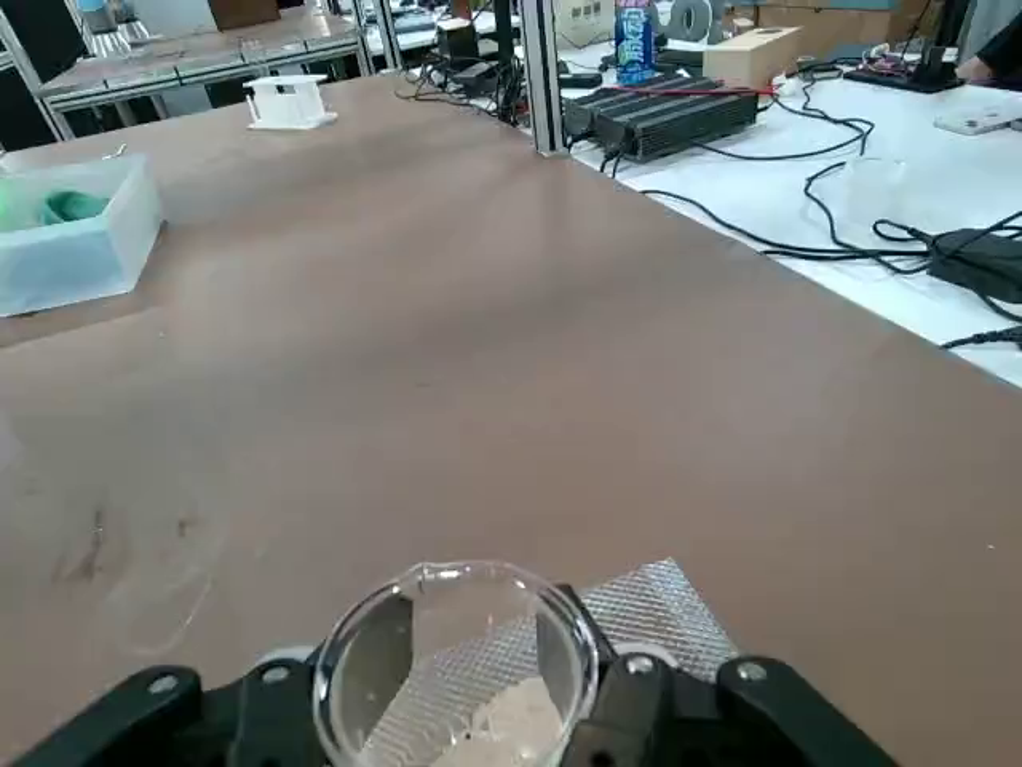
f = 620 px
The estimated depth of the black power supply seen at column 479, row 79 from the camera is 1480 millimeters.
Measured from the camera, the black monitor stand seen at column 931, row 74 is 1040 millimeters away.
